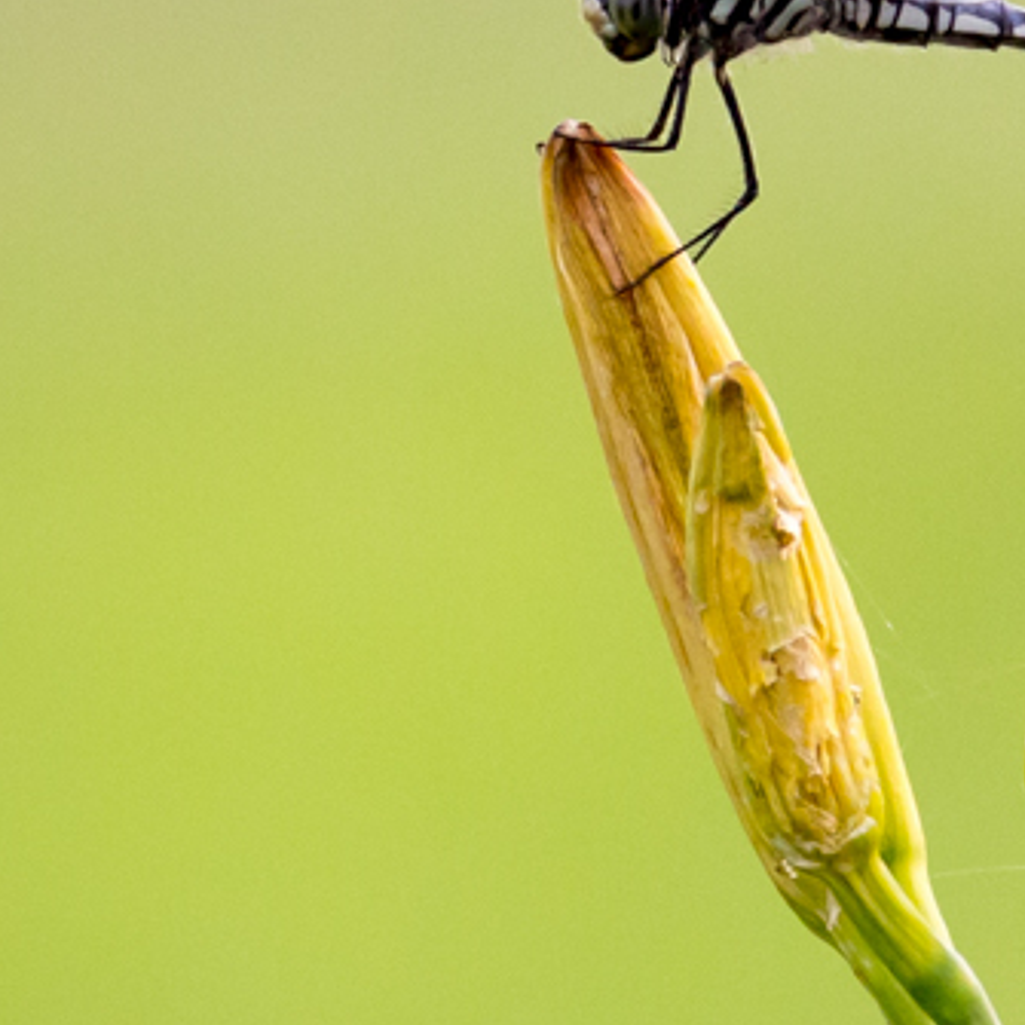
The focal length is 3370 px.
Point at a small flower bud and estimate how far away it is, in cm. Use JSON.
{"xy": [778, 641], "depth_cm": 17.8}
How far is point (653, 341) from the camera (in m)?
0.18
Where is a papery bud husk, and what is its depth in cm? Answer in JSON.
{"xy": [653, 475], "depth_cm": 18.4}
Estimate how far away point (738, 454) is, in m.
0.18
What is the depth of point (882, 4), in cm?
21.8
